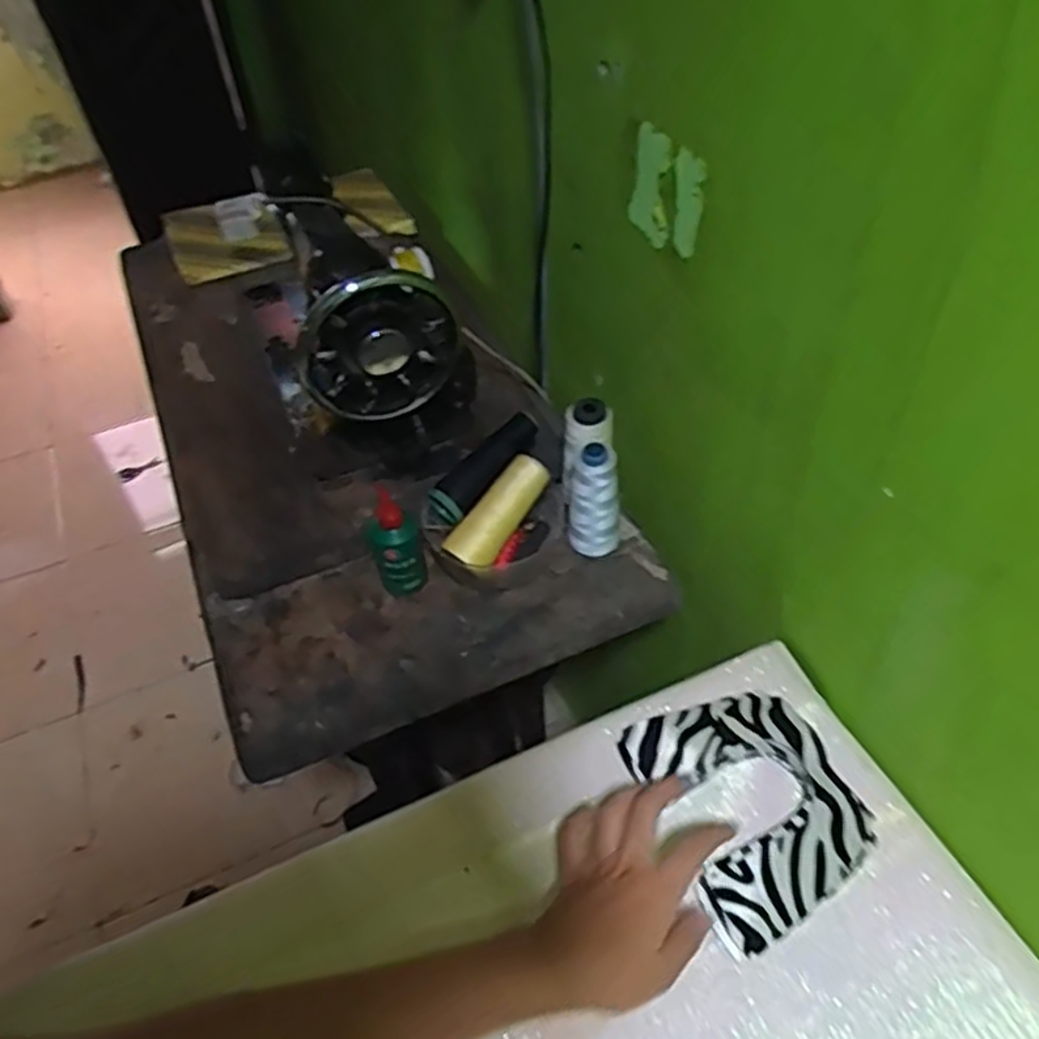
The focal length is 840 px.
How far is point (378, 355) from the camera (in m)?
0.68
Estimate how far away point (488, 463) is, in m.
0.71
